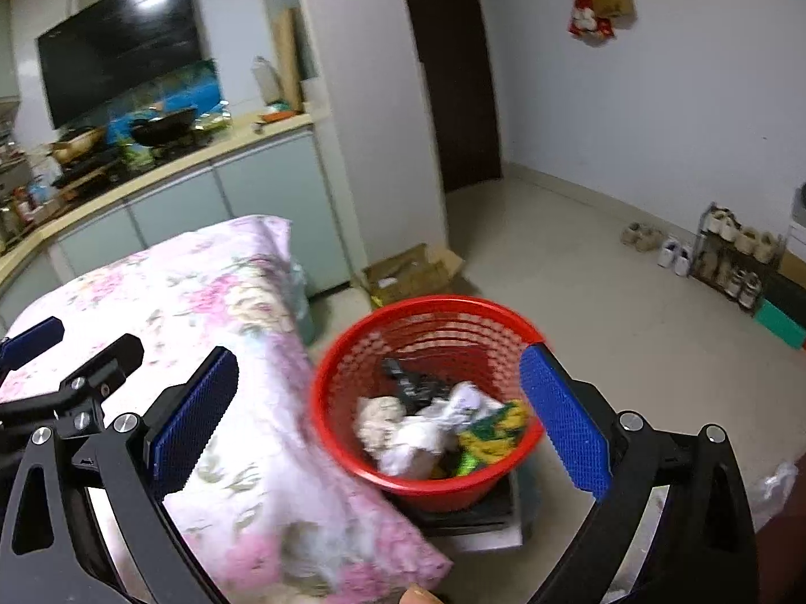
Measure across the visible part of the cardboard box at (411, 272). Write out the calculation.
Real size ≈ 38.4 cm
Edges: (356, 285), (463, 262)
Size in pixels = √((463 - 356)² + (285 - 262)²) = 109 px
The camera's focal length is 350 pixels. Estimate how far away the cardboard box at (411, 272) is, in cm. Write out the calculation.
Depth = focal length × real size / size in pixels = 350 × 38.4 / 109 = 123.3 cm
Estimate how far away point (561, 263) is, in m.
1.40
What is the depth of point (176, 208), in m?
1.11
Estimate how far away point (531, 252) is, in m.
1.52
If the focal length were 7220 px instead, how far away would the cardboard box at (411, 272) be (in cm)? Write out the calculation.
Depth = focal length × real size / size in pixels = 7220 × 38.4 / 109 = 2543.6 cm
